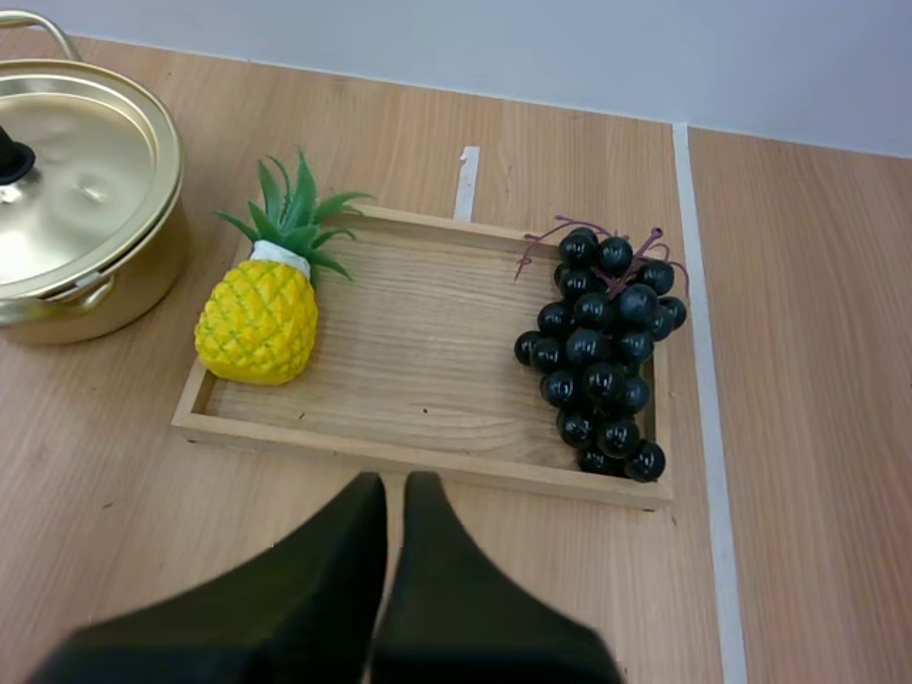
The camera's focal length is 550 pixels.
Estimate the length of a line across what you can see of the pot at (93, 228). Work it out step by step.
Physical span ≈ 15.8 cm
Edge pixels: (93, 66), (93, 337)
Apparent span = 337 − 66 = 271 px
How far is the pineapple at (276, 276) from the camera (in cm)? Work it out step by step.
Physical span ≈ 12.2 cm
Edge pixels: (253, 383), (304, 157)
Apparent span = √((304 − 253)² + (383 − 157)²) = 232 px
Distance = focal length × physical span / apparent span = 550 × 12.2 / 232 = 28.9 cm
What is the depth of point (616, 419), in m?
0.266
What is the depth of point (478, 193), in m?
0.397
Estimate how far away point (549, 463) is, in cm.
30.3
